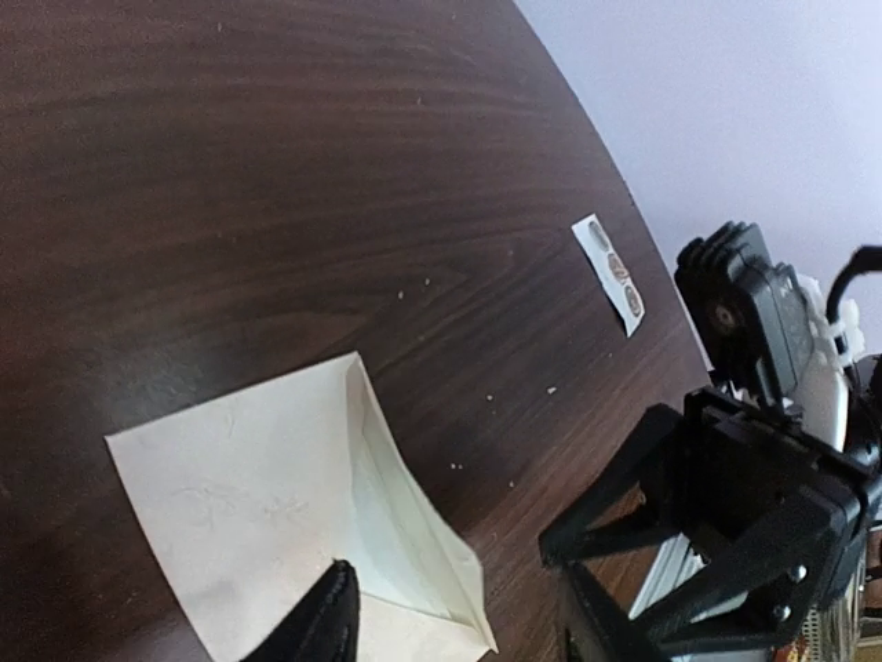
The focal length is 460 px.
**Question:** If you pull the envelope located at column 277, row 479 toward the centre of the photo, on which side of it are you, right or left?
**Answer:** Right.

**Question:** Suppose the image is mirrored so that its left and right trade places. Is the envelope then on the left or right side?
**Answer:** Right.

